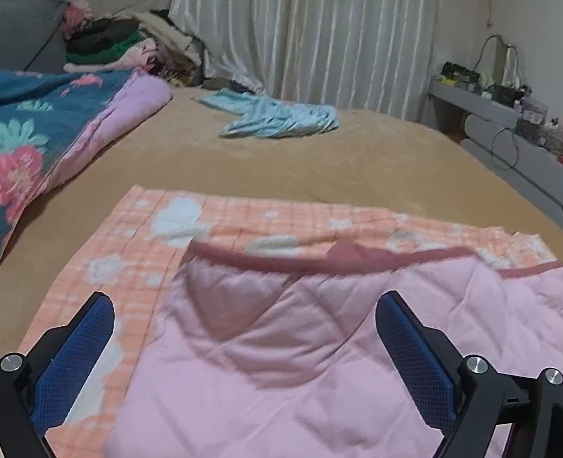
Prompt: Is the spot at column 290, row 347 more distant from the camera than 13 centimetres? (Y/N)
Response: Y

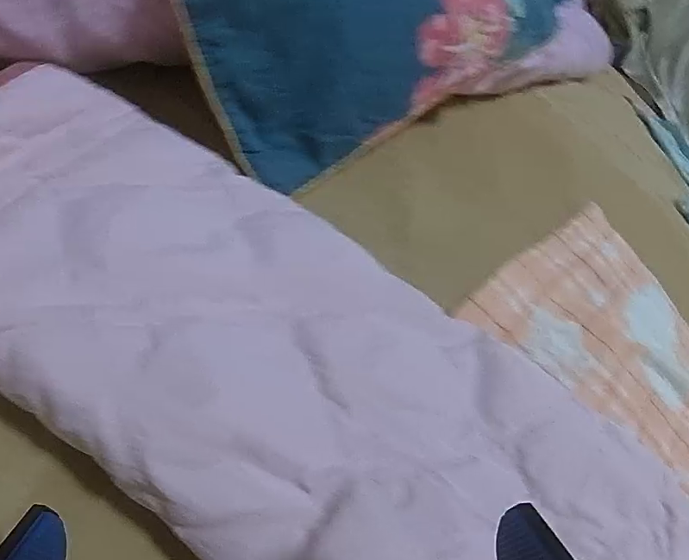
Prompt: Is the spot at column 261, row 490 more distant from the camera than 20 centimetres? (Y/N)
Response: N

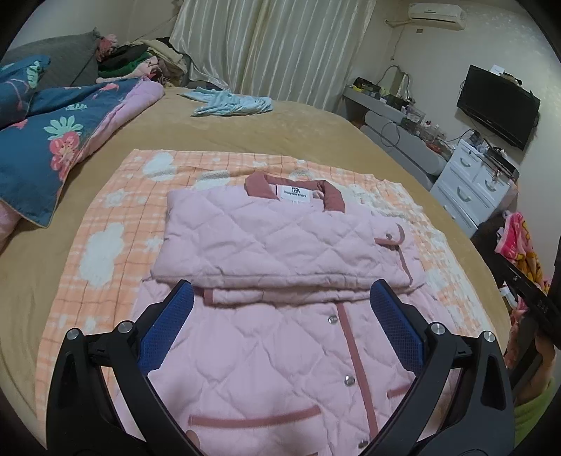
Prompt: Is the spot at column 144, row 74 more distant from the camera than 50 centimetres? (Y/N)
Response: Y

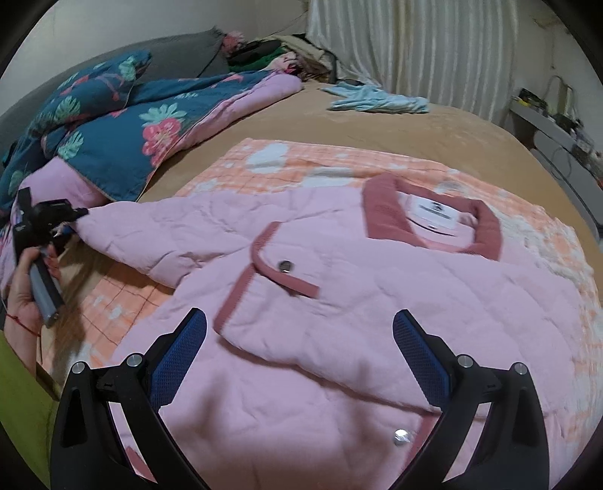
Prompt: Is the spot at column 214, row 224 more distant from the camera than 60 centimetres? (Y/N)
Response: N

